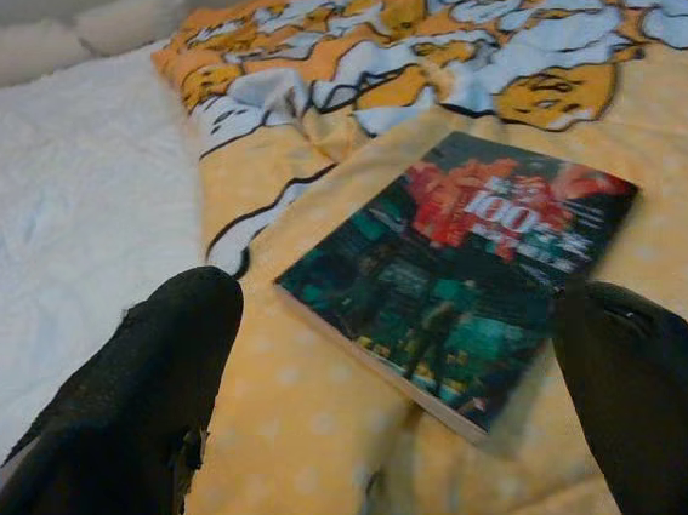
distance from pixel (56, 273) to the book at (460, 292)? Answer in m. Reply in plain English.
Looks like 0.383m.
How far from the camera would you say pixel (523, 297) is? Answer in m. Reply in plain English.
I'd say 0.267m.
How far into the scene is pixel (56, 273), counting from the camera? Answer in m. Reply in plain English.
Its depth is about 0.466m.
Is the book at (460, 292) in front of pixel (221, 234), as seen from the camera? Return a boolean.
true
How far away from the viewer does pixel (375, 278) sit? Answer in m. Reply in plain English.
Maybe 0.285m.
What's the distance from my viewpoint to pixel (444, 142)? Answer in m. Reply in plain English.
That's 0.371m.
